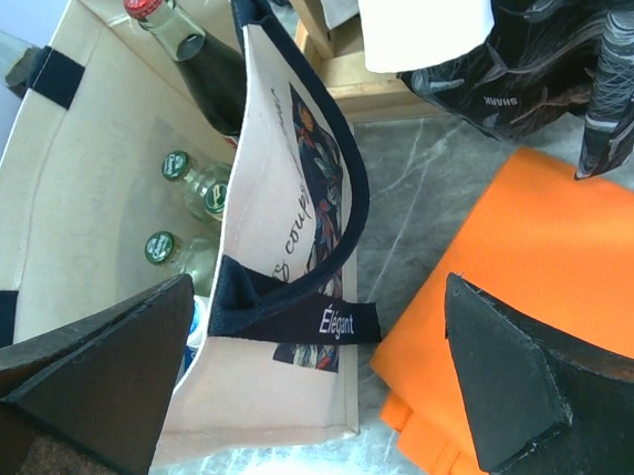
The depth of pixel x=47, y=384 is 8 cm.
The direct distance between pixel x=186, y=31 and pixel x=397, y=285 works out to 29 cm.
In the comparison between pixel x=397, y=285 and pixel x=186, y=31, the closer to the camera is pixel x=186, y=31.
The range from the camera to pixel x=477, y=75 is 32 cm.
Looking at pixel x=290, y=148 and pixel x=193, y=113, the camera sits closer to pixel x=290, y=148.
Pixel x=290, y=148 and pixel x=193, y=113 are 20 cm apart.
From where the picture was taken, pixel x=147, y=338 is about 12 cm away.
